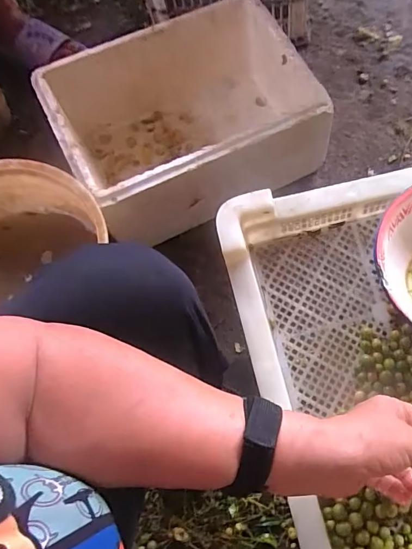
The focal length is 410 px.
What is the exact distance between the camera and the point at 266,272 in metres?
0.45

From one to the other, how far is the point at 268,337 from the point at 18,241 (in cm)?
58.7

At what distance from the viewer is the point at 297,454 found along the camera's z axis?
251 mm

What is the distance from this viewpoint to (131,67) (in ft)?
3.34

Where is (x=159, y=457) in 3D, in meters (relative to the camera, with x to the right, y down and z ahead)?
(-0.026, 0.117, 0.255)

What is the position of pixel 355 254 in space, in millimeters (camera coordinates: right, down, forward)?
(173, -20, 443)

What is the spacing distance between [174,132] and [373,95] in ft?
1.55

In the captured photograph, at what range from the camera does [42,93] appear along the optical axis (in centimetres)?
88.7

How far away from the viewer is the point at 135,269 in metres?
0.35

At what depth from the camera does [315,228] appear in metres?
0.46

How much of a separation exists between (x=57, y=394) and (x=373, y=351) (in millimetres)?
294

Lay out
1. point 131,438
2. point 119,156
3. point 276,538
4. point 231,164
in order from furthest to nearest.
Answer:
point 119,156 → point 231,164 → point 276,538 → point 131,438

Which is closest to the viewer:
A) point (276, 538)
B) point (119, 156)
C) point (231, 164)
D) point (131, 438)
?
point (131, 438)

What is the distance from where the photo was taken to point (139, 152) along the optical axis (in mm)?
1003

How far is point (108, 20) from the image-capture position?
4.811ft

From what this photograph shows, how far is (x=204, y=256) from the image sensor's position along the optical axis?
84.0cm

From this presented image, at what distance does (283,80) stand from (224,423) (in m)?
0.86

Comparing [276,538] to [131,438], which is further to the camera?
[276,538]

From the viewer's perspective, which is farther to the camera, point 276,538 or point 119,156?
point 119,156

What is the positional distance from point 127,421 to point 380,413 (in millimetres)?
182

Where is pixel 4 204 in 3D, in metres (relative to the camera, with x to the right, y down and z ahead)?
(-0.323, -0.108, 0.805)

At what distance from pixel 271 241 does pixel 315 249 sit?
0.05 m

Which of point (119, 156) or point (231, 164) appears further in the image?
point (119, 156)
